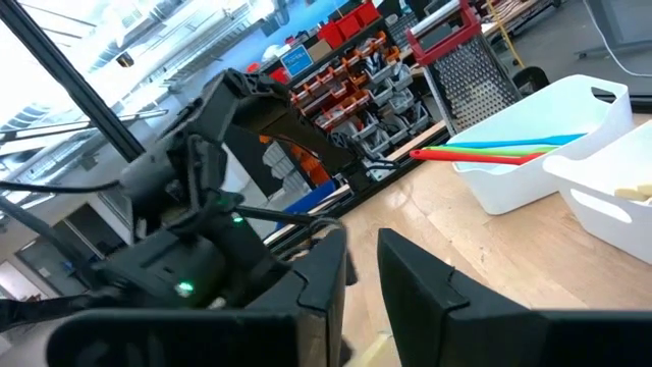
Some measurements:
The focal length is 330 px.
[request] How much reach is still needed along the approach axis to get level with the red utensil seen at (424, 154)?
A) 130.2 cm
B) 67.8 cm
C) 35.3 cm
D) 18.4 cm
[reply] C
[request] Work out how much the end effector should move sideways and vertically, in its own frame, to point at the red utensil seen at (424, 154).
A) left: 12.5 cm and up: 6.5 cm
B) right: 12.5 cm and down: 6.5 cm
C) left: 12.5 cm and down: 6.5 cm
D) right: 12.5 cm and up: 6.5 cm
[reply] B
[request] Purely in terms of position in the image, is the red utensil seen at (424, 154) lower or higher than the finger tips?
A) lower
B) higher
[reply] B
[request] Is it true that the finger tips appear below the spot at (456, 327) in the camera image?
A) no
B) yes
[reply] A
